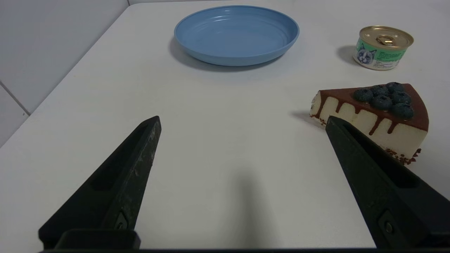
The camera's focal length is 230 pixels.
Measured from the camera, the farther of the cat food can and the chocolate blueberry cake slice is the cat food can.
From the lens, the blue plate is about 0.392 m away.
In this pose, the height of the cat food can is 0.034 m.
